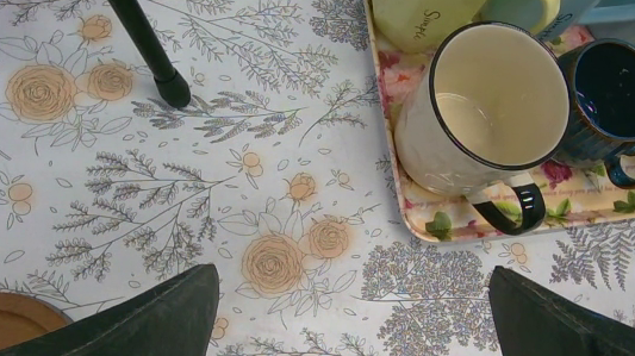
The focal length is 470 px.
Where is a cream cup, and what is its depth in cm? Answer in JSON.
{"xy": [493, 99], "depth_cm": 31.8}
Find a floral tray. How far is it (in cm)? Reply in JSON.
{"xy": [464, 224], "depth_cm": 33.7}
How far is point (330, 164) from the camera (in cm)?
32.7
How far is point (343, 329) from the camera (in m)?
0.31
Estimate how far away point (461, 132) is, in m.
0.34
